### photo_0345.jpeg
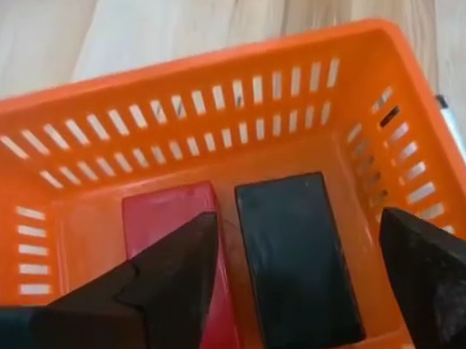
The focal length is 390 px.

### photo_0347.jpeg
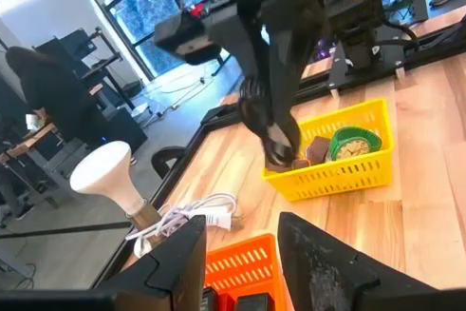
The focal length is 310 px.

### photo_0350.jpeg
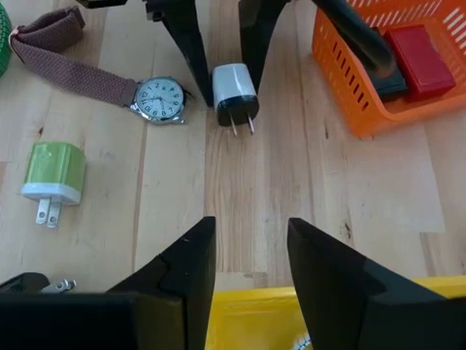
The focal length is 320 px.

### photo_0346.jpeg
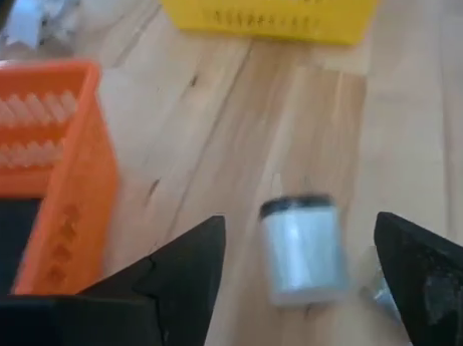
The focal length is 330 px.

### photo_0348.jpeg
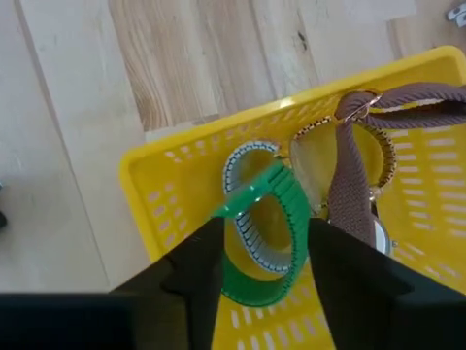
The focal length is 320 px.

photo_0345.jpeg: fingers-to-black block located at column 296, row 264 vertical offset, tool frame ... Down by 2.5 cm
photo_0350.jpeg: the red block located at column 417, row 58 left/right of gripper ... Right
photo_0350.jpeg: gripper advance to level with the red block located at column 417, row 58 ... 17.1 cm
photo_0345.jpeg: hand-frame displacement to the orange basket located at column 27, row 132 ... Left by 8.8 cm, then up by 2.2 cm, then forward by 2.3 cm
